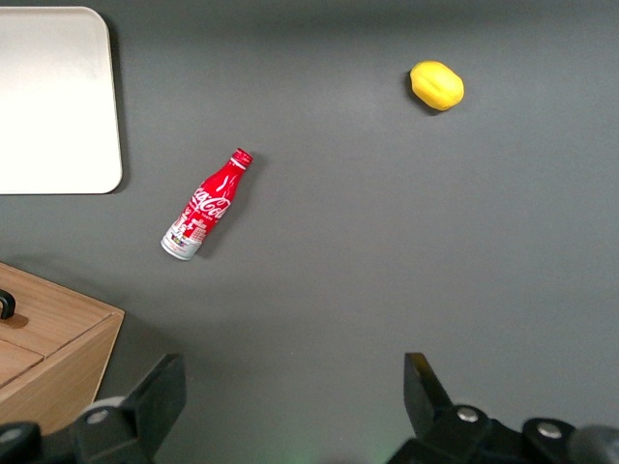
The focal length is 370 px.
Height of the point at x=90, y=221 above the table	0 centimeters
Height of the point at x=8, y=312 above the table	12 centimeters
